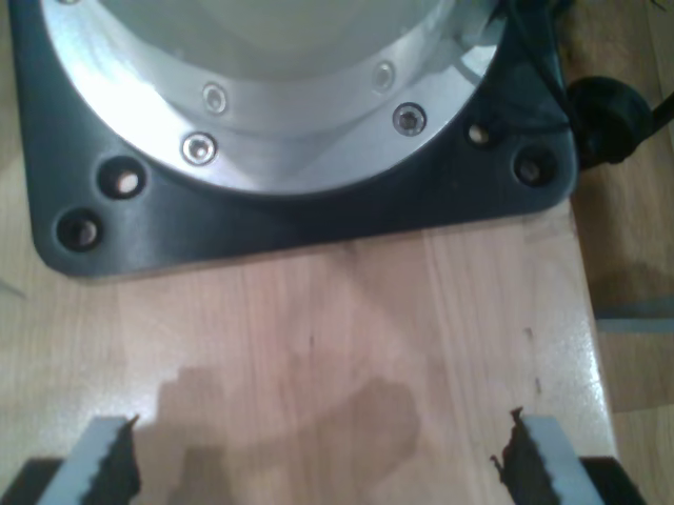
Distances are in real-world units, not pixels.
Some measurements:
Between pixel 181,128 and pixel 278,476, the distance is 9.4 cm.
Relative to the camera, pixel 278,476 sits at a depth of 17.2 cm.
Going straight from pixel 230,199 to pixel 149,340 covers 4.5 cm.
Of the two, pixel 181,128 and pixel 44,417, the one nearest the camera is pixel 181,128.
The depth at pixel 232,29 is 8.5 cm.
